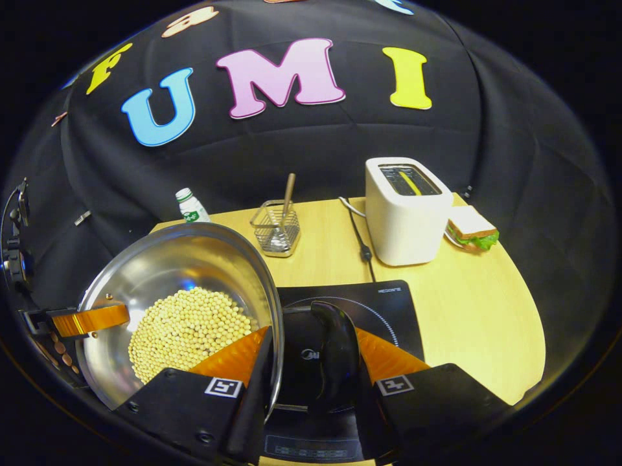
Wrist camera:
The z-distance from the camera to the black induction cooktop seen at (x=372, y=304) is 281 mm.
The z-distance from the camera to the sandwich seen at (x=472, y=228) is 357 mm.
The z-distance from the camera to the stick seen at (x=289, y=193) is 472 mm.
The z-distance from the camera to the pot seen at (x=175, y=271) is 206 mm.
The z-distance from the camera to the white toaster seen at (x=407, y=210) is 297 mm.
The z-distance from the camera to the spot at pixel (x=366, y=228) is 509 mm.
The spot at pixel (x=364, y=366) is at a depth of 79 mm.
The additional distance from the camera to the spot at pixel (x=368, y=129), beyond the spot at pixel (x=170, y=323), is 433 mm.
